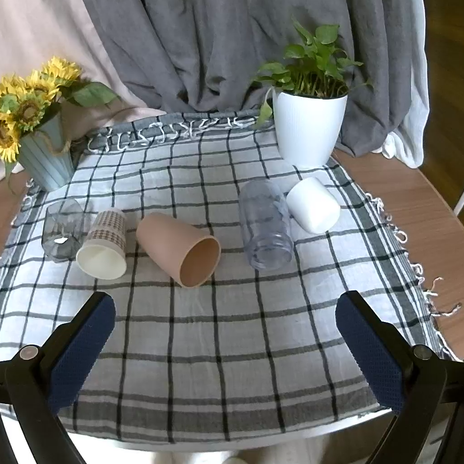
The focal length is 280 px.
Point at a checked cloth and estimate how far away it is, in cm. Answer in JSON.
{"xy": [242, 355], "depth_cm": 29.3}
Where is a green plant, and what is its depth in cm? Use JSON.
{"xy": [319, 68], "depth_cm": 37.8}
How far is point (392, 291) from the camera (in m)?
0.325
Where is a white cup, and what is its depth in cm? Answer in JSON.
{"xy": [314, 207], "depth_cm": 37.8}
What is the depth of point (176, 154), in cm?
59.1
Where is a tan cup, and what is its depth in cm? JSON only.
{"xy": [181, 250], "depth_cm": 32.2}
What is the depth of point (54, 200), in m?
0.523
